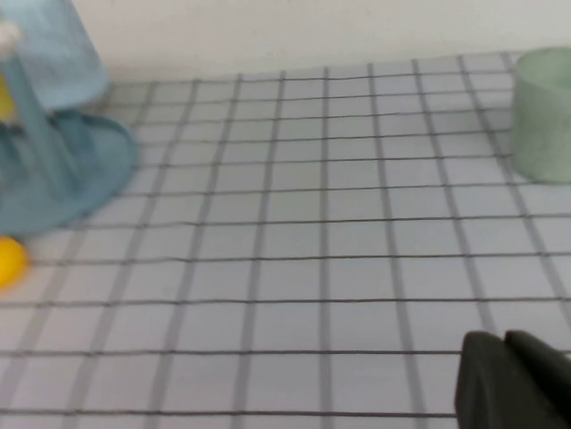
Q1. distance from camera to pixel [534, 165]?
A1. 0.392 m

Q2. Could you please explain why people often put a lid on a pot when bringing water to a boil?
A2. A lid traps heat and steam, so the water boils faster and uses less energy.

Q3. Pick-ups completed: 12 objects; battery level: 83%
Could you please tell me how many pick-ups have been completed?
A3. 12 objects

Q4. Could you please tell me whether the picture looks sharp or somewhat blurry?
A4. The picture looks somewhat soft and blurry, especially toward the left side.

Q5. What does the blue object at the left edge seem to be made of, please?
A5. It seems to be made of plastic.

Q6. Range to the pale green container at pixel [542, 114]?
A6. 0.362 m

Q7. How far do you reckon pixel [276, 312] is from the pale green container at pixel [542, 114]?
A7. 0.220 m

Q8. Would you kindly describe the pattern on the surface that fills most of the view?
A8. It has a grid of dark lines separating pale squares.

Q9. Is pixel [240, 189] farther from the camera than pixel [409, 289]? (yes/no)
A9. yes

